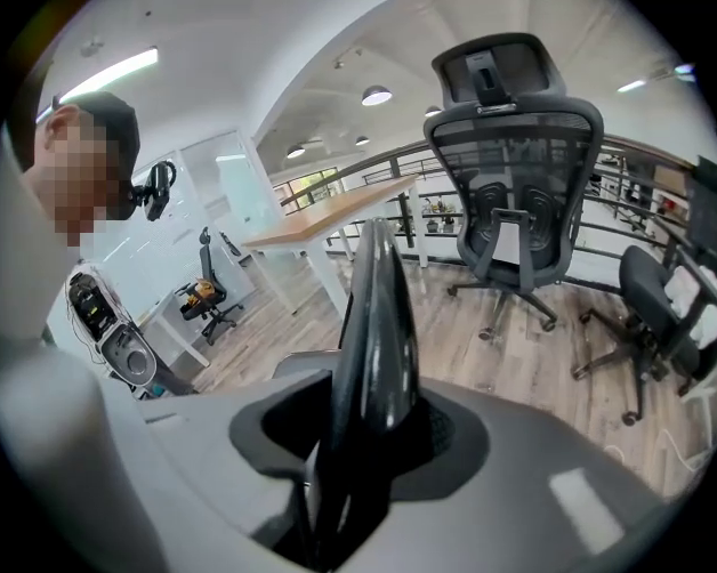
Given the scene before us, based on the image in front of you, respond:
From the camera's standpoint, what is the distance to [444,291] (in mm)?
1127

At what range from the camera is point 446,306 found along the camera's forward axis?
1.018m

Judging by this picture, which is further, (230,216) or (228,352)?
(230,216)

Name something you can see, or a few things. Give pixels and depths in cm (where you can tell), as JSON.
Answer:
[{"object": "thin backrest", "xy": [377, 328]}, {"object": "mesh office chair", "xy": [514, 167]}, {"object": "wooden table", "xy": [325, 224], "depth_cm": 58.8}]

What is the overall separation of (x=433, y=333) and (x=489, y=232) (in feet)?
1.964

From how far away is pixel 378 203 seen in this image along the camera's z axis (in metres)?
0.796

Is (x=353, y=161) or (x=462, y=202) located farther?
(x=353, y=161)

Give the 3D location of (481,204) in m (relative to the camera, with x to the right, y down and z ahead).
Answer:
(0.465, -0.312, 0.532)

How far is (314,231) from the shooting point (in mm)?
560

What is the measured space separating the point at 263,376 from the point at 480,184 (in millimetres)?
1574

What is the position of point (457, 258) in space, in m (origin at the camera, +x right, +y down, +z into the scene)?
(0.812, -0.231, 1.286)

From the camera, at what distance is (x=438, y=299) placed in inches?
42.97

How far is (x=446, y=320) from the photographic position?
3.081ft

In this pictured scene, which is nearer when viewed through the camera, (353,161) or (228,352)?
(228,352)

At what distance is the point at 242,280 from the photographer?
225.6 centimetres

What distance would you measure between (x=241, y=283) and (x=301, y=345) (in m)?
1.753

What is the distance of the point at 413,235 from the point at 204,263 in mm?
2321

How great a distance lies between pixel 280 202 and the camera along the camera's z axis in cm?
256.7
